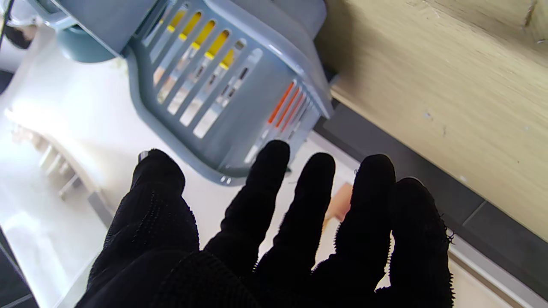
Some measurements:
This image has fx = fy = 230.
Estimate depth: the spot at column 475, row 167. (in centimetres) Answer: The spot at column 475, row 167 sits about 33.8 cm away.
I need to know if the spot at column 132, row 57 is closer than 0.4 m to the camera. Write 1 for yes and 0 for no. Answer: 1
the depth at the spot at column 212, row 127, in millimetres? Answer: The camera is 218 mm from the spot at column 212, row 127.
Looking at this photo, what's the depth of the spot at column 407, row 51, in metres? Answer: It's roughly 0.202 m from the lens.
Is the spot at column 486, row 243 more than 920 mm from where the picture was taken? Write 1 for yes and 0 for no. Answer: 0
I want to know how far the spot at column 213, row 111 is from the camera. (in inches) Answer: I'd estimate 8.8 in.
